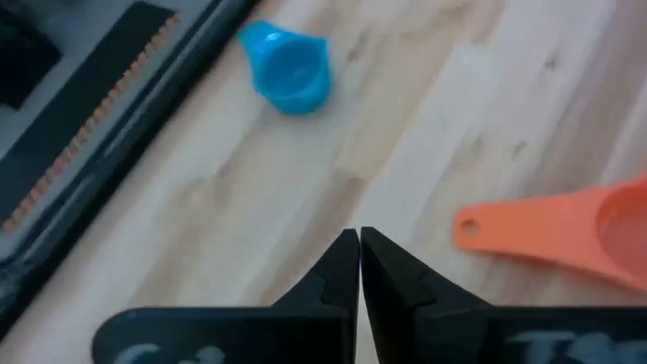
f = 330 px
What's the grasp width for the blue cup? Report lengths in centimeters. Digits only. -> 6.8
